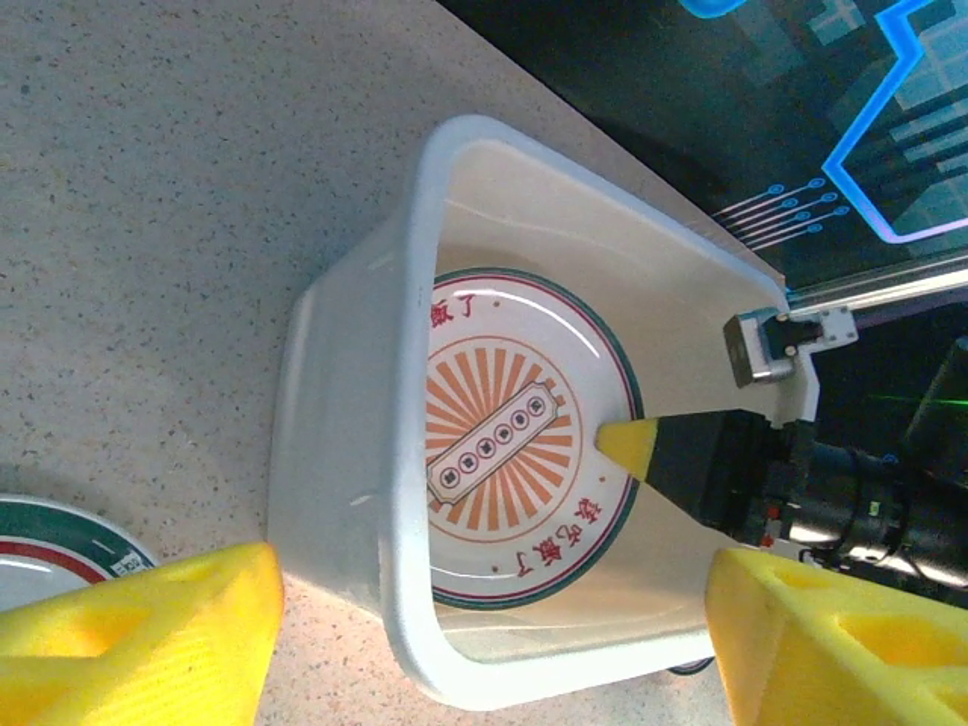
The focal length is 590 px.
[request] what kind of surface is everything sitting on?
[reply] grey speckled tabletop
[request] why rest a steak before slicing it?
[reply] so it keeps its juices
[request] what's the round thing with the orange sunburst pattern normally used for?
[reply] serving food
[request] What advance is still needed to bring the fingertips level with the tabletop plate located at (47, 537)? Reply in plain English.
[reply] 12 centimetres or so.
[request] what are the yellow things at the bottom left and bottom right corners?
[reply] gripper fingers
